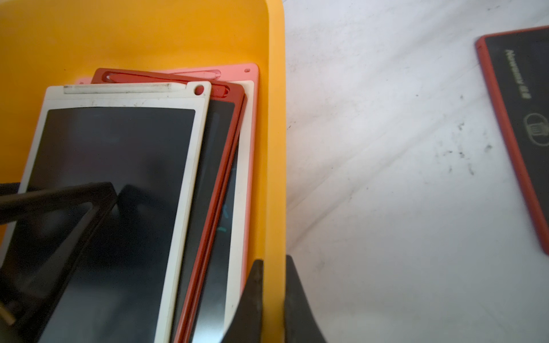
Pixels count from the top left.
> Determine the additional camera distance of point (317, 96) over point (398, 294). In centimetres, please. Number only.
3.6
